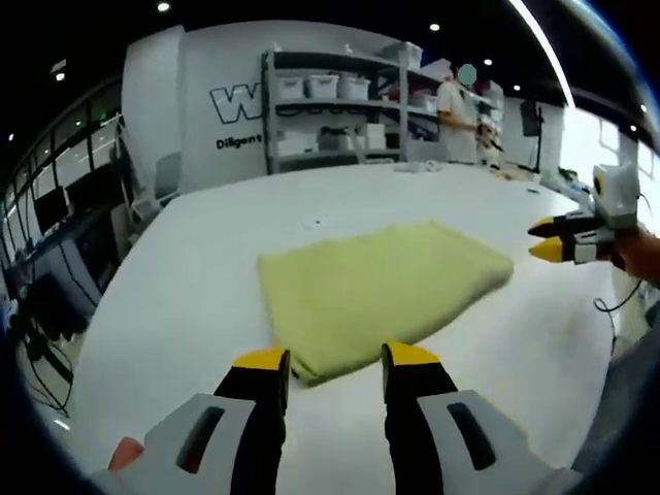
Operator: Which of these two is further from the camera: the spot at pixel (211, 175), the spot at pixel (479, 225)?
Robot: the spot at pixel (211, 175)
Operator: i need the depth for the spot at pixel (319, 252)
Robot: 0.343 m
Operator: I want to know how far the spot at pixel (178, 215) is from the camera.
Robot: 0.566 m
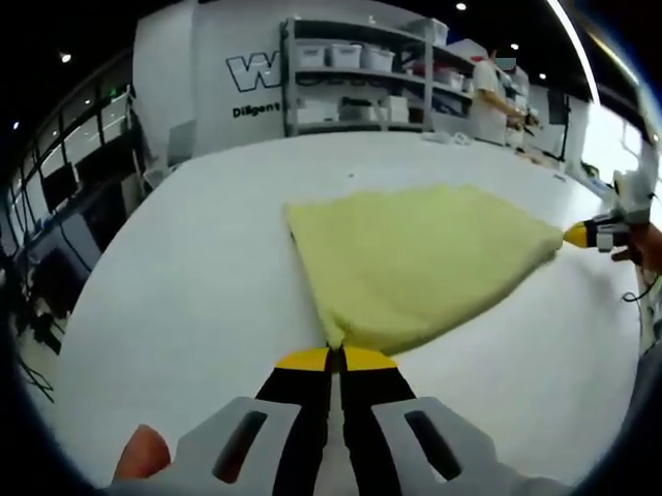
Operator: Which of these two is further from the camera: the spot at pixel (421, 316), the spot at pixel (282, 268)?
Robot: the spot at pixel (282, 268)
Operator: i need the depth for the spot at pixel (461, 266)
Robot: 0.170 m
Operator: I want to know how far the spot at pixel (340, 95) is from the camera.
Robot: 2.168 m
